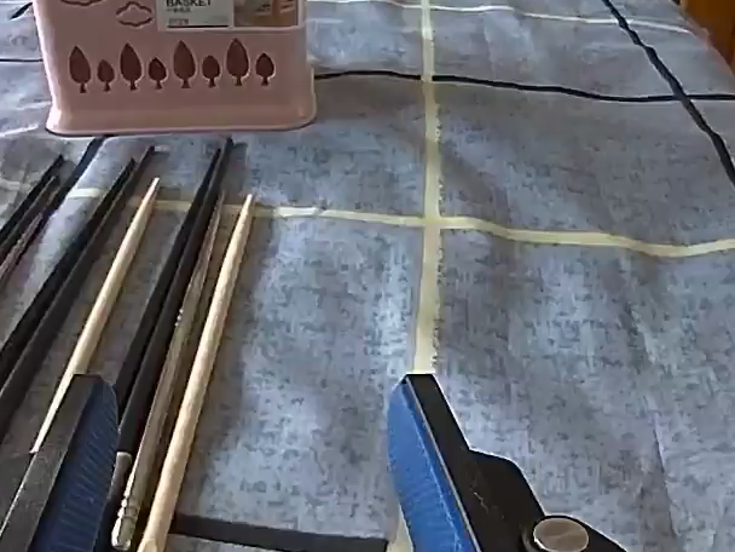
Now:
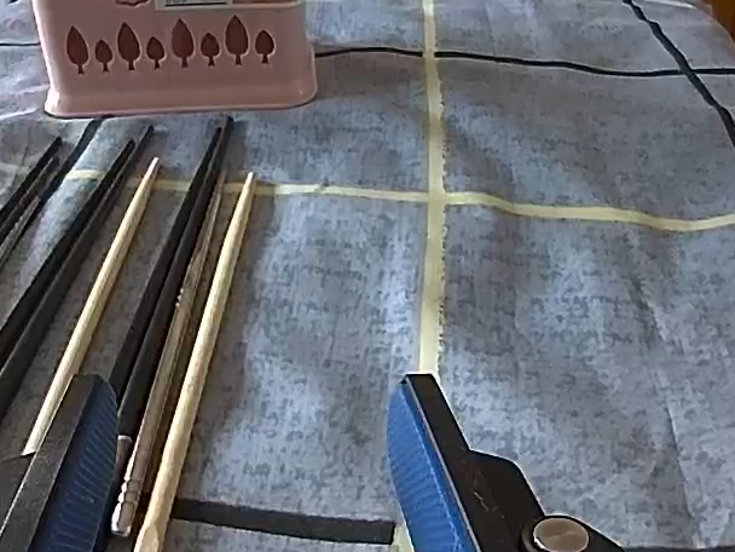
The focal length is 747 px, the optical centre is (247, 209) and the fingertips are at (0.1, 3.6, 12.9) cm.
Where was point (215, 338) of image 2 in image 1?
[214, 356]
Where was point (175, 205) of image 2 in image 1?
[175, 224]
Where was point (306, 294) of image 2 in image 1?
[303, 315]
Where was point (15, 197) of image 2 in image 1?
[17, 214]
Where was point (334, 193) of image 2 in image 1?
[332, 215]
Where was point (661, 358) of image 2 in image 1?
[651, 382]
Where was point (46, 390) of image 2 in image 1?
[47, 404]
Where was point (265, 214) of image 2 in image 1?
[263, 235]
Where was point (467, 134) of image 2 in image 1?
[463, 158]
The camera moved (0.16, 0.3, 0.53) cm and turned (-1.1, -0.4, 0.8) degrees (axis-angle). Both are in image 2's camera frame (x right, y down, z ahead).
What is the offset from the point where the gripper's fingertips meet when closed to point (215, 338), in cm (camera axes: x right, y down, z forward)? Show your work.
Same point in image 1: (214, 356)
Lens distortion: small
With the camera's turn undone = (214, 356) rotated by (1.1, 0.4, -0.8) degrees = (221, 342)
Shift in x = 221 - 215 = 6 px, too small to triangulate
Depth ~ 24.2 cm
Right of the camera = (x - centre x) * depth / focal length = (215 - 247) * 24.2 / 747 = -1.0 cm
Down from the camera = (y - centre y) * depth / focal length = (338 - 209) * 24.2 / 747 = 4.2 cm
Offset = (right, down, depth) - fingertips = (-1.0, 4.2, 24.2) - (0.1, 3.6, 12.9) = (-1.1, 0.6, 11.3) cm
Between the fingers? no
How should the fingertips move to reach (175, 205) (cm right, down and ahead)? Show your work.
Same point in image 1: (175, 224)
Lens distortion: small
With the camera's turn undone = (175, 224) rotated by (1.1, 0.4, -0.8) degrees = (180, 211)
Shift in y = 211 - 205 = 6 px, too small to triangulate
Depth ~ 31.3 cm
Right of the camera = (x - centre x) * depth / focal length = (175 - 247) * 31.3 / 747 = -3.0 cm
Down from the camera = (y - centre y) * depth / focal length = (205 - 209) * 31.3 / 747 = -0.2 cm
Offset = (right, down, depth) - fingertips = (-3.0, -0.2, 31.3) - (0.1, 3.6, 12.9) = (-3.1, -3.8, 18.4) cm
Between the fingers? no
